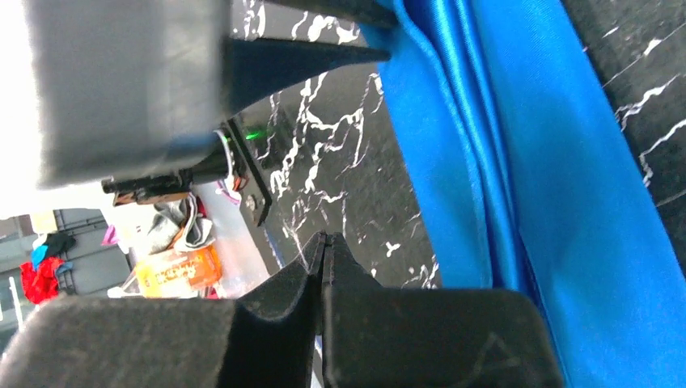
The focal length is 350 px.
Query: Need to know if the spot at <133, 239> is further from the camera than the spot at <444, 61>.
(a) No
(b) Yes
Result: (b)
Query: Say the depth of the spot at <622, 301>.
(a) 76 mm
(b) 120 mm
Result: (b)
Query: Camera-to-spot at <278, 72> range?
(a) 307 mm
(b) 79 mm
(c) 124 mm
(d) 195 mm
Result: (c)
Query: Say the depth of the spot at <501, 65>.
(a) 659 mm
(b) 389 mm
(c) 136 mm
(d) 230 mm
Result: (c)
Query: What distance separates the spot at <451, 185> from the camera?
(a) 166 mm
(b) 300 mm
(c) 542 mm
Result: (a)
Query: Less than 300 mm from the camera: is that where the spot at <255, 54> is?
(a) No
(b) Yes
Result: (b)
